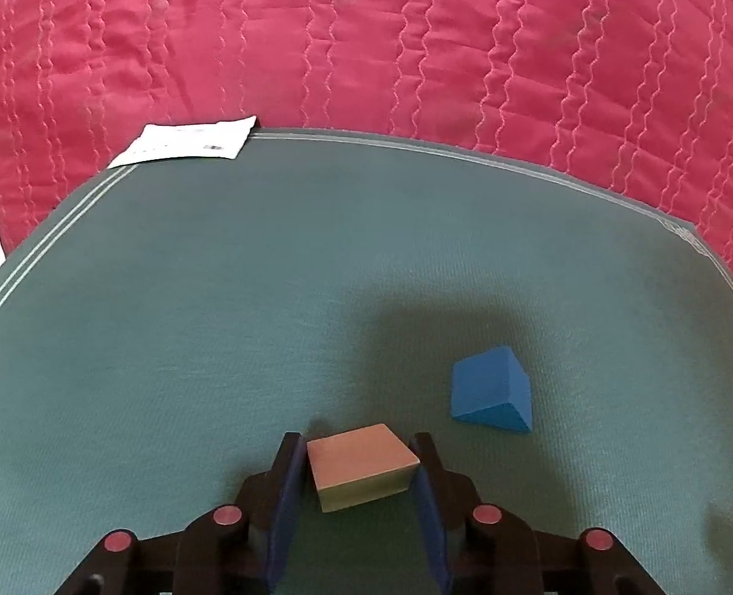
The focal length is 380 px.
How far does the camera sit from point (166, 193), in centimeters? 27.5 cm
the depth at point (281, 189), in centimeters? 28.6 cm
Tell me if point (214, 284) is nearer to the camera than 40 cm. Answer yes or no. yes
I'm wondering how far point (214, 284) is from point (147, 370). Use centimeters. 6.4 cm
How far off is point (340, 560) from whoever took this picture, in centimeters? 10.2 cm
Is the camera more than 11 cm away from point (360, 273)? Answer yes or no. yes
